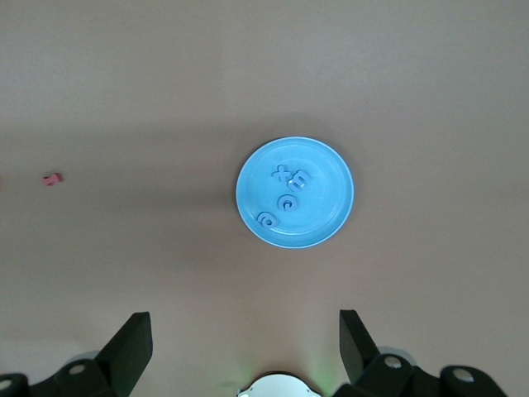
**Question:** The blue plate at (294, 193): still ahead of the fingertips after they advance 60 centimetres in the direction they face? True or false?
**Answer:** false

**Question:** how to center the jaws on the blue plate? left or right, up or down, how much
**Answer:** right by 6.4 centimetres, then up by 2.4 centimetres

